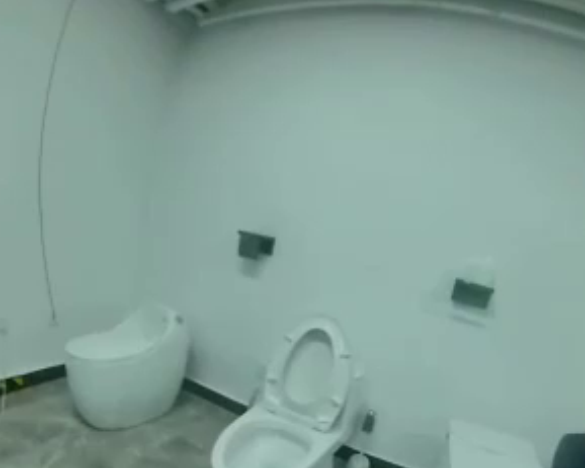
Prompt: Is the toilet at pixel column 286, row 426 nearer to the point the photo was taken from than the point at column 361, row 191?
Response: Yes.

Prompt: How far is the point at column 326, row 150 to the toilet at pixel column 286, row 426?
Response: 1.34 metres.

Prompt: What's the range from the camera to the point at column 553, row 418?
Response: 0.89 metres.

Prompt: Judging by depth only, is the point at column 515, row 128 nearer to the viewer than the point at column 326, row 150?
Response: Yes.

